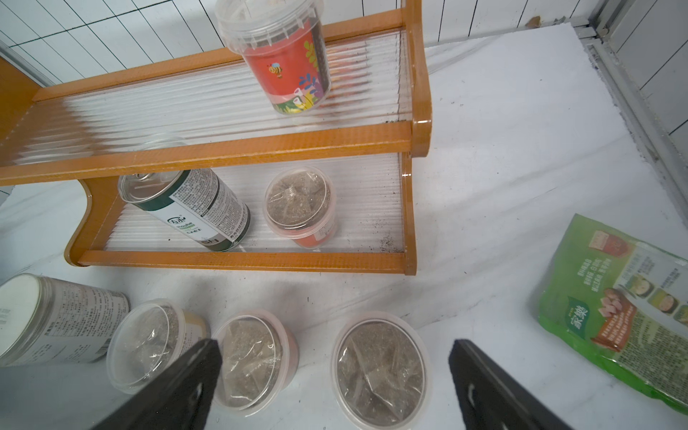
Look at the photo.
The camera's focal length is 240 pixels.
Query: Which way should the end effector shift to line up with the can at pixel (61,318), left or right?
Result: Left.
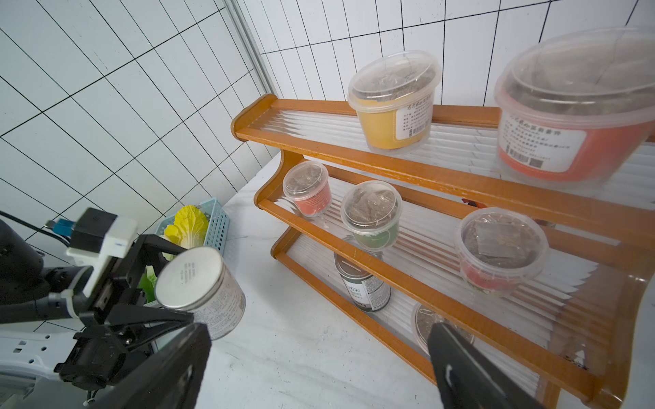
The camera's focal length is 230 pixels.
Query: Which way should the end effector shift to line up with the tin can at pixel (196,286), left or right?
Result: Left.
